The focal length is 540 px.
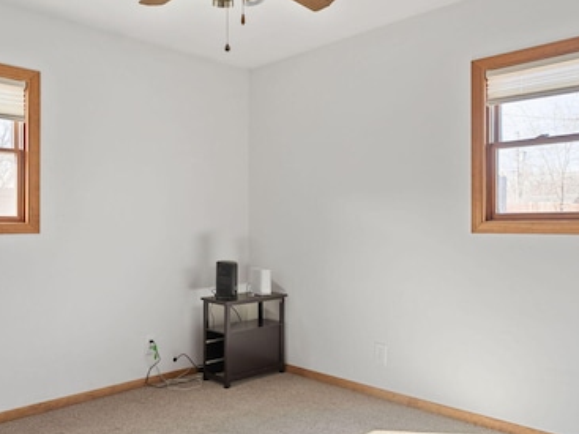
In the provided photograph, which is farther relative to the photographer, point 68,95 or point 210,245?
point 210,245

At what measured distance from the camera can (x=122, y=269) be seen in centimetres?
390

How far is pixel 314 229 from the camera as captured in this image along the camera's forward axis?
4285 mm

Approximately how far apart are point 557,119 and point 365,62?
140 centimetres

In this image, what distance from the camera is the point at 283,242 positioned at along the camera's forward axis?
4.53m

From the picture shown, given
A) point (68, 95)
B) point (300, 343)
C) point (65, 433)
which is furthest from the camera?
point (300, 343)

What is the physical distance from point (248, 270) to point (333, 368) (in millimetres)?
1123

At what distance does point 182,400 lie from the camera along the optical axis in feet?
12.1

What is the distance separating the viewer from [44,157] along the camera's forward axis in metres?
3.48

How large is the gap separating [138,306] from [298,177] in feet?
5.35

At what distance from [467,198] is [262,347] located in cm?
198

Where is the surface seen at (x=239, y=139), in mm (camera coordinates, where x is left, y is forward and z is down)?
(454, 4786, -683)

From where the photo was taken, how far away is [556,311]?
3021 millimetres

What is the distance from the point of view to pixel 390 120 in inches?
150

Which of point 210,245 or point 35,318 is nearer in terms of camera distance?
point 35,318

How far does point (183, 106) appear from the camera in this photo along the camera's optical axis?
4341 millimetres

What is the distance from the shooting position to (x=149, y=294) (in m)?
4.06

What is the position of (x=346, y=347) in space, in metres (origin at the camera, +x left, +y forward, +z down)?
(-0.42, 4.04, 0.99)

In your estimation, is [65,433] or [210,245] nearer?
[65,433]

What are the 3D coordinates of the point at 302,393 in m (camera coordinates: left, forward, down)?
(-0.09, 3.86, 1.28)

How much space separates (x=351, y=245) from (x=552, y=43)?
5.95 ft

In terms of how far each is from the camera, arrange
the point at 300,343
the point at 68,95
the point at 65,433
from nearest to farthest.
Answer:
the point at 65,433, the point at 68,95, the point at 300,343

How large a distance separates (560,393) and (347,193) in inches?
74.5
